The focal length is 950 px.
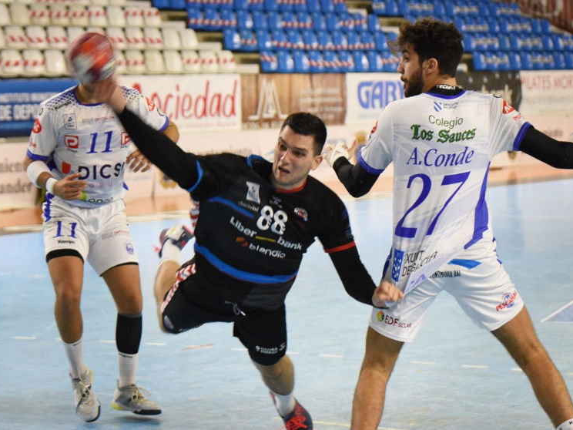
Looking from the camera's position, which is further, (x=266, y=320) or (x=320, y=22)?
(x=320, y=22)

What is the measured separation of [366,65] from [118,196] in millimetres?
18943

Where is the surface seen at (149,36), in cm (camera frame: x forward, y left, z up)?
(2036, 293, 380)

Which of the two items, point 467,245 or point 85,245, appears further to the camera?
point 85,245

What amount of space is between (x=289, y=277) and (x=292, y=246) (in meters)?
0.23

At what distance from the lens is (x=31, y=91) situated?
54.8 ft

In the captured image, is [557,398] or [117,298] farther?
[117,298]

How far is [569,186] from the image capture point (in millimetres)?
19663

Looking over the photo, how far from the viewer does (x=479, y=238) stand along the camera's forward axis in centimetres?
436

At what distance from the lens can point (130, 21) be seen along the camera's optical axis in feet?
67.0

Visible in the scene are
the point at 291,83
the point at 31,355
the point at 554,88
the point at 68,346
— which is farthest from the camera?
the point at 554,88

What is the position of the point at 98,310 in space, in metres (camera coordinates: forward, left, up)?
(8.66, 1.70, -0.87)

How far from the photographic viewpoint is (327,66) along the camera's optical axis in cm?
2360

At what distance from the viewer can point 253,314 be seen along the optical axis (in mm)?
4775

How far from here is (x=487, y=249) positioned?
14.3 ft

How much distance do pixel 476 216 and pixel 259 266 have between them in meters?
1.05

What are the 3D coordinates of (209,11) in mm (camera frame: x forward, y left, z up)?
(22382, 1799, 4789)

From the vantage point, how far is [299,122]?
4.32 metres

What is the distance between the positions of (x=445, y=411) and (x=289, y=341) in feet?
6.71

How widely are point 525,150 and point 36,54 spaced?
48.5ft

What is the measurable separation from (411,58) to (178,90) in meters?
15.0

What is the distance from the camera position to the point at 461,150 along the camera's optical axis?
14.1ft

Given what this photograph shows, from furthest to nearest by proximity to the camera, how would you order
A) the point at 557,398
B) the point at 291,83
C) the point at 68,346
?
the point at 291,83 → the point at 68,346 → the point at 557,398
